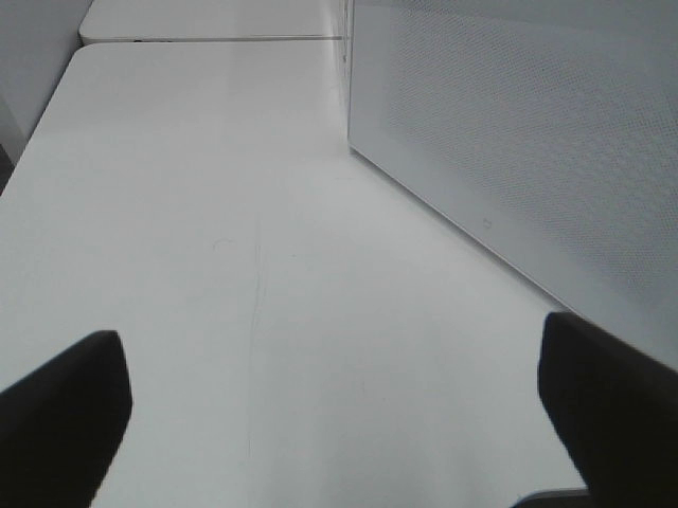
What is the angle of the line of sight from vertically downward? 38°
